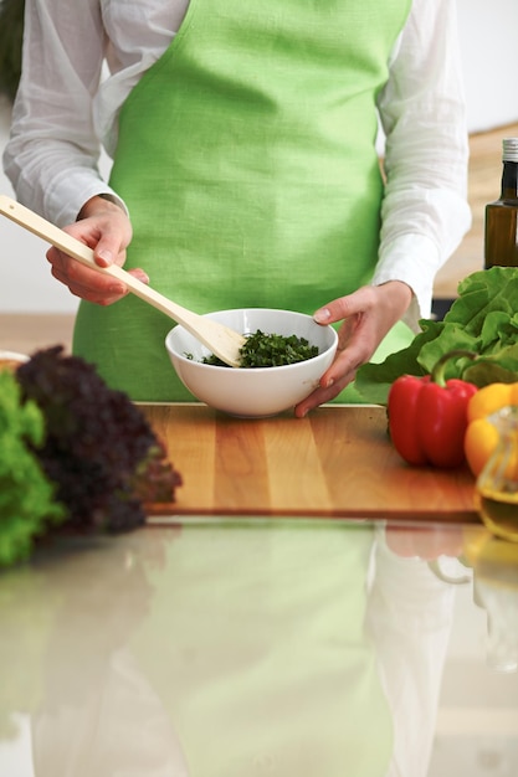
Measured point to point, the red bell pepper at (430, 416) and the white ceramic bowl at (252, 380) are 0.2 metres apart.
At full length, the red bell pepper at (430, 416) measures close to 0.1 metres.
